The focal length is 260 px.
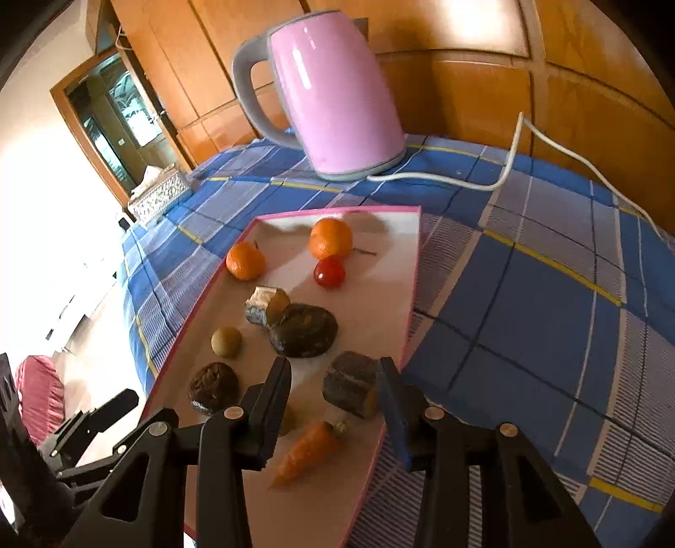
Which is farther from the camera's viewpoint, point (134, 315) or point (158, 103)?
point (158, 103)

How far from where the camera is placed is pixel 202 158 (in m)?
1.071

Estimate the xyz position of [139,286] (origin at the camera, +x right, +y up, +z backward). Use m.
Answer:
(-0.332, 0.012, -0.357)

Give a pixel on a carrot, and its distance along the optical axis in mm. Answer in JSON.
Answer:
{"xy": [308, 453], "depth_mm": 124}

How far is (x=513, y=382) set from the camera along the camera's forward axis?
0.130 m

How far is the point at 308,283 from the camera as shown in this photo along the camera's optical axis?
226 millimetres

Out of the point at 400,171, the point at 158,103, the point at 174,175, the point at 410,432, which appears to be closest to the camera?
the point at 410,432

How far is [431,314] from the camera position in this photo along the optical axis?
175mm

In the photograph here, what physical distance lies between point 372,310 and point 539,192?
0.252 meters

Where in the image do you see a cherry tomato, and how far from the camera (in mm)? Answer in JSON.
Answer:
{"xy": [329, 273], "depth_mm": 202}

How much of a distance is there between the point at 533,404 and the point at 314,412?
14.5cm

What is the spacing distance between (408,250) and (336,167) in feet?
0.558

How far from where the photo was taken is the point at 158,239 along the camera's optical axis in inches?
18.09

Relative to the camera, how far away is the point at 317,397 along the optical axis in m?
0.161

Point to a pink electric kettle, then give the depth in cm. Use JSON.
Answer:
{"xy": [333, 93], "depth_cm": 23.1}

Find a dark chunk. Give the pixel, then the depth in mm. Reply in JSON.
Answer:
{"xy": [352, 384], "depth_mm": 125}

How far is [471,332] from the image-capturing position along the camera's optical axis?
15.9 cm

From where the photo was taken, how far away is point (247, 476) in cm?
13.6

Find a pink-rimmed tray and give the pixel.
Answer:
[411, 270]

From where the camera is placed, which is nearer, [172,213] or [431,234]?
[431,234]

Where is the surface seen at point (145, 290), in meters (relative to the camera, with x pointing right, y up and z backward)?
(-0.299, 0.005, -0.337)

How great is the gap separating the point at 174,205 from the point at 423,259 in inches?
24.41
